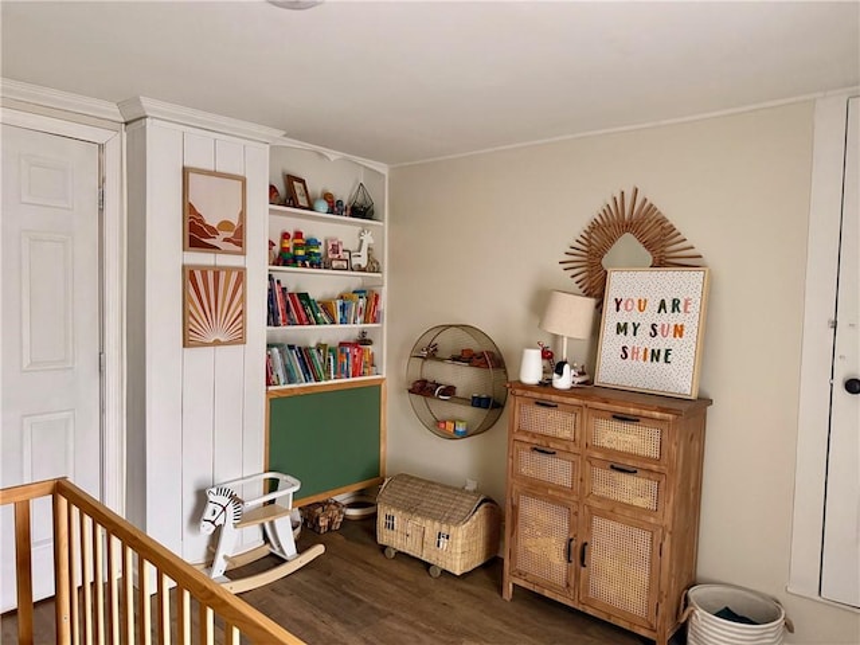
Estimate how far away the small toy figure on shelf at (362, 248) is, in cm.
399.1
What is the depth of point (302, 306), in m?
3.662
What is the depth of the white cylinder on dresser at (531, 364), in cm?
304.9
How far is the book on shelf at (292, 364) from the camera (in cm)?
362.9
